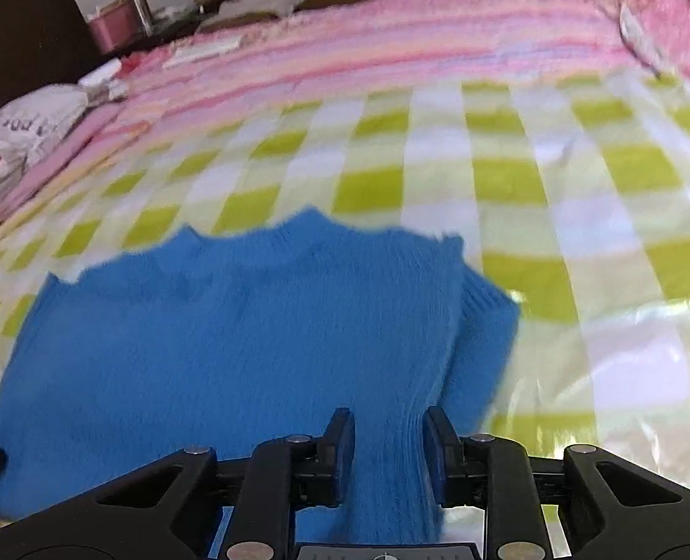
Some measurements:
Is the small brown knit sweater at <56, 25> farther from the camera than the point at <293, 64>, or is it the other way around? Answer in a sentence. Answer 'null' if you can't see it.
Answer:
null
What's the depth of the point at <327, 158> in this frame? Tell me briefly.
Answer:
Somewhere near 42.0cm.
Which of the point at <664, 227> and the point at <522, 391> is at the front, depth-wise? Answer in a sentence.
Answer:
Pretty sure it's the point at <522, 391>.
